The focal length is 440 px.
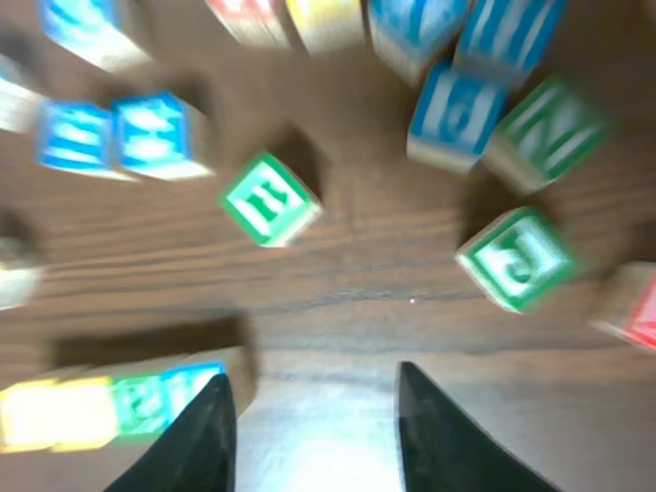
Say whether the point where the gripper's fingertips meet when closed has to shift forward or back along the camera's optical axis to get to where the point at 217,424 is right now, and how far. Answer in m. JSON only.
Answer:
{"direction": "back", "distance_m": 0.017}

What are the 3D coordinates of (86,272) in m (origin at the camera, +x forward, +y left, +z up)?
(0.234, 0.132, -0.015)

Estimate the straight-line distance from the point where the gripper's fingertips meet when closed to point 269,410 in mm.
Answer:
136

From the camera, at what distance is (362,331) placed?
8.35 inches

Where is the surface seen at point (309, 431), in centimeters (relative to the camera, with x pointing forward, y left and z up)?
(21.7, 0.9, -9.1)

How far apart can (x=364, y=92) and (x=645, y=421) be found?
189 millimetres

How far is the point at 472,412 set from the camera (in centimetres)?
20.5

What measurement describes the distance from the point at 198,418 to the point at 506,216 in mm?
146

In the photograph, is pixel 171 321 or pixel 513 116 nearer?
pixel 513 116

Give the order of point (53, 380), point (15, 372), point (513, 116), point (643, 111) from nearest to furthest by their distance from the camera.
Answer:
point (513, 116)
point (643, 111)
point (53, 380)
point (15, 372)

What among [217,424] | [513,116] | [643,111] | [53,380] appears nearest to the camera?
[217,424]

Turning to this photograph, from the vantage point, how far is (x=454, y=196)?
0.671ft

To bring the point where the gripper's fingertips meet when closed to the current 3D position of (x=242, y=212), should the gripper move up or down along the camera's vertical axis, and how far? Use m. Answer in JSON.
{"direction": "up", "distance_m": 0.049}

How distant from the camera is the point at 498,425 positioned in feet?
0.668

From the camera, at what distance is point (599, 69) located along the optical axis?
7.66 inches

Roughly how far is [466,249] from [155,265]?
154 mm

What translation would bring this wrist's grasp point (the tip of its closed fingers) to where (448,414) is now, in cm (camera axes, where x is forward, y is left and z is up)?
(-2.3, -2.5, 0.8)

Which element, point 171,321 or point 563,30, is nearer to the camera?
point 563,30

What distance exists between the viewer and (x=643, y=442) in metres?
0.195

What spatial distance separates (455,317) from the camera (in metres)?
0.206

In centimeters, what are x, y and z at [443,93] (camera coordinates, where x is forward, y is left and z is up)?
(17.4, -4.5, 5.9)

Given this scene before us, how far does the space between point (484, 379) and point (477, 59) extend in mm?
136

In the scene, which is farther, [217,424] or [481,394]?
[481,394]

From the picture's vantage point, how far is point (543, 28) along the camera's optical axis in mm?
169

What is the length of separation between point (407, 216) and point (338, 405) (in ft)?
0.315

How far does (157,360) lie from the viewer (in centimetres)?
22.4

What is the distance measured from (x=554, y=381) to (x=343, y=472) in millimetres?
105
